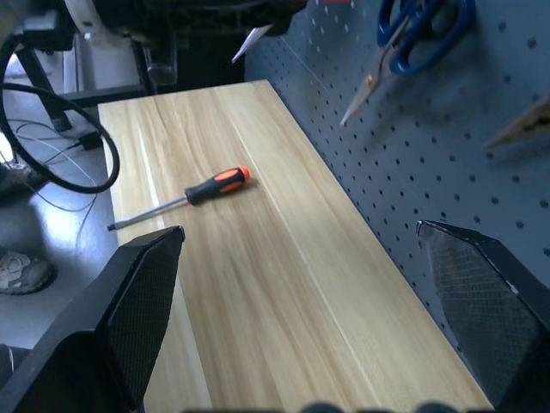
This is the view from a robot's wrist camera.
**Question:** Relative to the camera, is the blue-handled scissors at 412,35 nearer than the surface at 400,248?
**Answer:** yes

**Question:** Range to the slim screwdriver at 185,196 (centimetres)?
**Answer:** 42.5 cm

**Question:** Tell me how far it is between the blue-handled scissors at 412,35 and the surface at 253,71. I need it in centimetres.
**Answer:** 49.6 cm

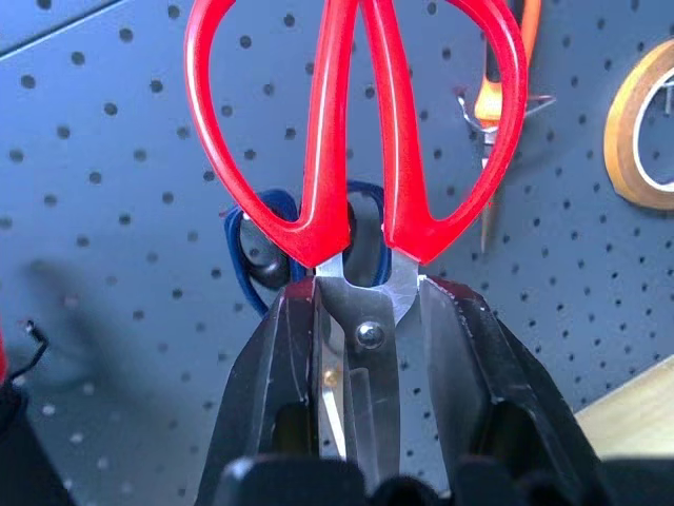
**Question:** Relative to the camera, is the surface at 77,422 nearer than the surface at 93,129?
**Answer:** no

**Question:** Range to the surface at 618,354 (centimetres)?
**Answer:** 33.3 cm

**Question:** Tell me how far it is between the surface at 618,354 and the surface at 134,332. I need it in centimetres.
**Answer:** 36.0 cm

